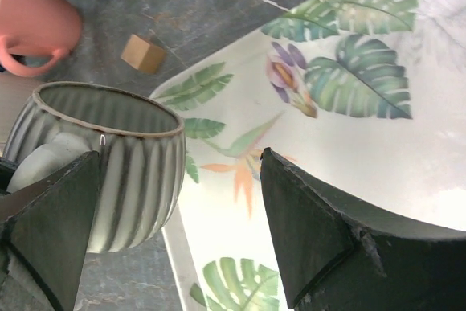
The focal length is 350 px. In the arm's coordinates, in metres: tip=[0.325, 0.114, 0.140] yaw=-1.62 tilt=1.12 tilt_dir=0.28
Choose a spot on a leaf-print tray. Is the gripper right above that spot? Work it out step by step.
Leaf-print tray: pixel (373, 85)
Spot straight below the gripper: (274, 161)
Error right in the picture ≈ 0.067 m
Error up in the picture ≈ 0.047 m
Picture right, in the arm's axes = (cos(yaw), sin(yaw)) = (cos(-1.62), sin(-1.62)) = (-0.049, -0.999)
Picture up, in the arm's axes = (-sin(yaw), cos(yaw)) = (0.999, -0.049)
Move = error right × picture right + error up × picture up = 0.067 × (-0.049, -0.999) + 0.047 × (0.999, -0.049) = (0.044, -0.069) m
New position = tip + move = (0.325, 0.114) + (0.044, -0.069) = (0.369, 0.045) m
Distance to move = √(0.044² + (-0.069)²) = 0.082 m
Lined up (within 0.02 m)? 0.082 ≥ 0.02, so no
